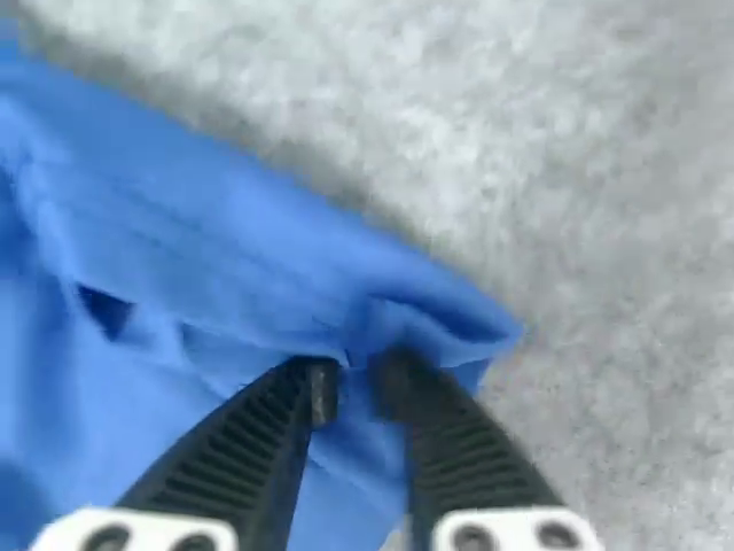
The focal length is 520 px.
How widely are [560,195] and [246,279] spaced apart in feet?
0.263

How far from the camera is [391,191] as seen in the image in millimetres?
128

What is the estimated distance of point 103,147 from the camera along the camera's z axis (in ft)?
0.382

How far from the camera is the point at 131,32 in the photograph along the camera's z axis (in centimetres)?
12.0

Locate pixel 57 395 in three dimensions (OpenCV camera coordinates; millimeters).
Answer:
(-78, 32, 134)

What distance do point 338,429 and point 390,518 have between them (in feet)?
0.095

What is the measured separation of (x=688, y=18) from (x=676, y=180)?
0.037 meters

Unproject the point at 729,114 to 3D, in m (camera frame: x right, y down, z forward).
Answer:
(0.089, -0.038, 0.126)

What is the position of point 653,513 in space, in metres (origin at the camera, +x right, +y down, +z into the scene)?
(0.084, 0.070, 0.150)

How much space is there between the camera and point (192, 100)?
0.402 ft

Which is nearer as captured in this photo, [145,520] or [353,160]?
[145,520]

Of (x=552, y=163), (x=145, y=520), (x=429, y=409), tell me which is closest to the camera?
(x=145, y=520)

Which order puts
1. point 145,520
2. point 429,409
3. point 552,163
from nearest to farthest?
point 145,520
point 429,409
point 552,163

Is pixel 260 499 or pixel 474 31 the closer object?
pixel 260 499

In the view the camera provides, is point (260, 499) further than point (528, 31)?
No

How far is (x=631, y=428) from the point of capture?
0.144 metres

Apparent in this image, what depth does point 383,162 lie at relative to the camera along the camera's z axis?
4.97 inches

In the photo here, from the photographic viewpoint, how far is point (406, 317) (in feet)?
0.404

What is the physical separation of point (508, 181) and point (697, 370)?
7.5 cm

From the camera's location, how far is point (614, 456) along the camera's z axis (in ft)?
0.478

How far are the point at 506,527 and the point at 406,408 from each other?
0.125ft

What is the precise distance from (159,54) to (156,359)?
0.240 ft

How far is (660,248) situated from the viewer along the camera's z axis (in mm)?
133
